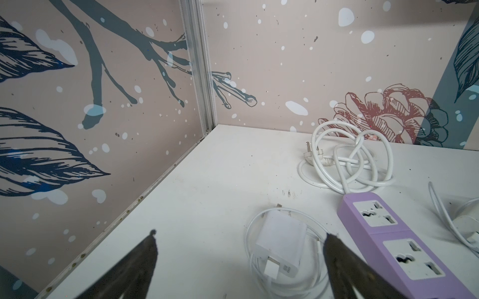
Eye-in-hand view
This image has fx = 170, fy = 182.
Were the lilac power strip and the white charger plug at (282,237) swapped, would the camera then see the lilac power strip to the right or left of the white charger plug? Left.
Would you be wrong to say the lilac power strip is in neither the centre nor the left of the picture? No.
